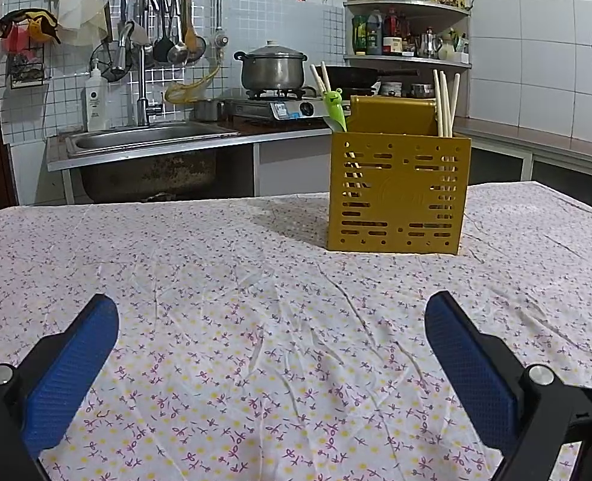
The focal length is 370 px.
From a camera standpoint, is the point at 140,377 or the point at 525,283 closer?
the point at 140,377

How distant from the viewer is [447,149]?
35.8 centimetres

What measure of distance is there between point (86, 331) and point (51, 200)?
60.56 inches

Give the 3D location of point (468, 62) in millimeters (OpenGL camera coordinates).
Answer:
(1032, 994, -1826)

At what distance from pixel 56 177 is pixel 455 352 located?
1.264 meters

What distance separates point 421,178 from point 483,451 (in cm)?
27.7

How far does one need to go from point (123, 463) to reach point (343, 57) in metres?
2.157

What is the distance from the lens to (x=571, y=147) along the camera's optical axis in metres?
1.167

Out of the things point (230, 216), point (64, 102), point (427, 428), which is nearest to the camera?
point (427, 428)

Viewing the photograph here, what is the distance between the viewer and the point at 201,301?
31.1cm

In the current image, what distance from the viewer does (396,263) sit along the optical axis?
0.380m

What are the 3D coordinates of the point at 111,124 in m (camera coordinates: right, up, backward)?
(-0.730, 0.447, -1.297)

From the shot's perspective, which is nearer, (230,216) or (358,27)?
(230,216)

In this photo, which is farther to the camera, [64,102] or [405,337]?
[64,102]

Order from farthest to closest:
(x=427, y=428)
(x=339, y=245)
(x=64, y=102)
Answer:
1. (x=64, y=102)
2. (x=339, y=245)
3. (x=427, y=428)

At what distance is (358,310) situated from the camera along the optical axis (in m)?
0.303

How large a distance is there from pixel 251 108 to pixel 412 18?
4.277 feet

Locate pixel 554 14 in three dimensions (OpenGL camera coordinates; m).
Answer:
(1.386, 1.096, -1.310)

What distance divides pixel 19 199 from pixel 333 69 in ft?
4.733

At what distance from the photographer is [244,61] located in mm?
1281

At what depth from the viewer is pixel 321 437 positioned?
0.625ft

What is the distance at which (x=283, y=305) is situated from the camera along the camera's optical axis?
1.016 feet

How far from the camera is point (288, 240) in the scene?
0.433 metres
